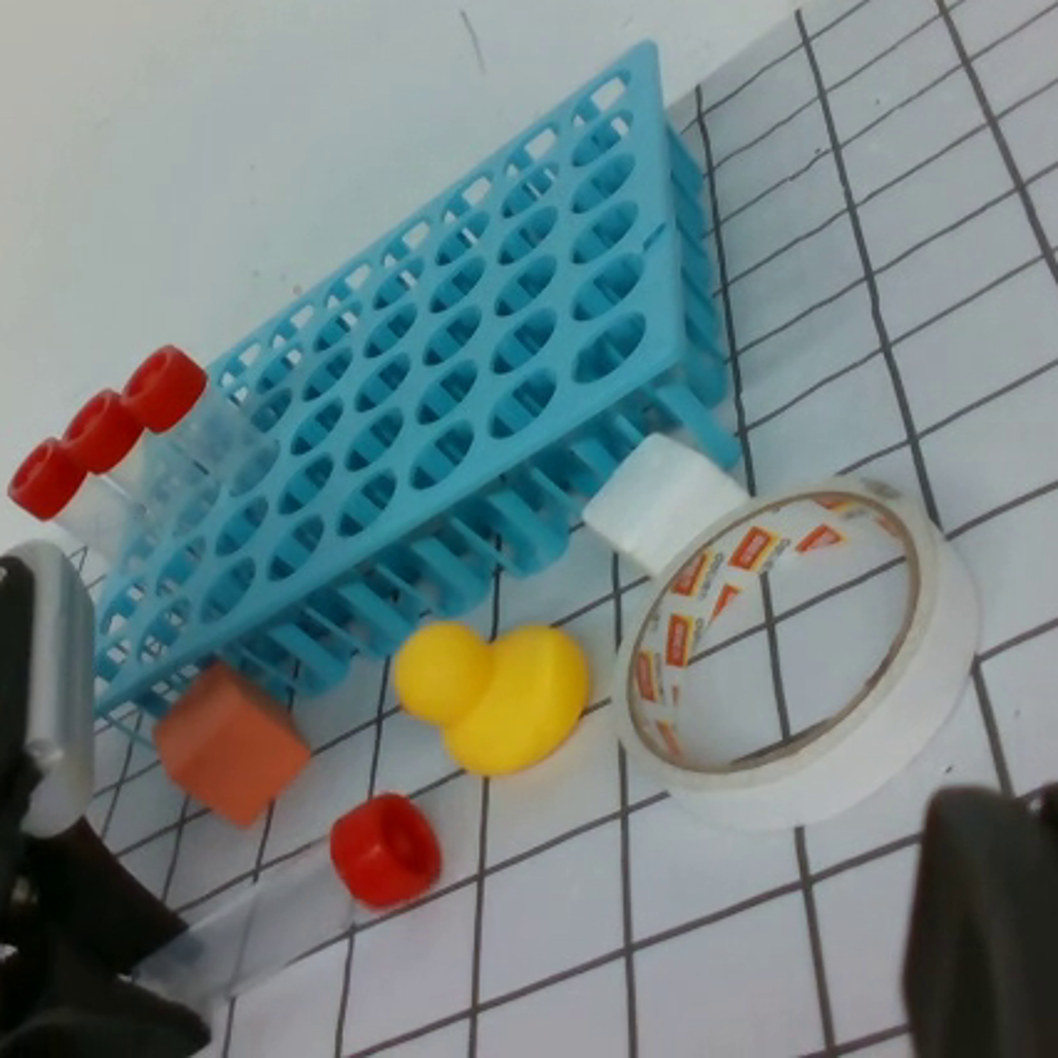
**Seen from the camera, does reaching the red cap @ (383,840) from its left put the hand between the tape and the red cap @ (383,840)?**
no

**Would someone be mistaken to describe the tape as bigger than the red cap @ (383,840)?**
no

**Sliding the red cap @ (383,840) toward the tape? Push it right or left, as the camera sees it?**
right

**Scanned at equal distance, which of the tape or the red cap @ (383,840) would fill more pixels of a time-of-flight sensor's image?**
the tape

